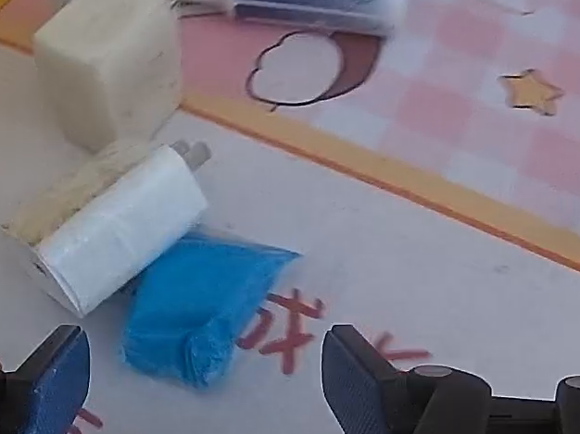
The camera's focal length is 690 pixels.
Is the blue packet @ column 200, row 292's width under 5 centimetres? Yes
Estimate the physical length of the blue packet @ column 200, row 292 from the picture. Answer in centimeters. Roughly 4.7 centimetres
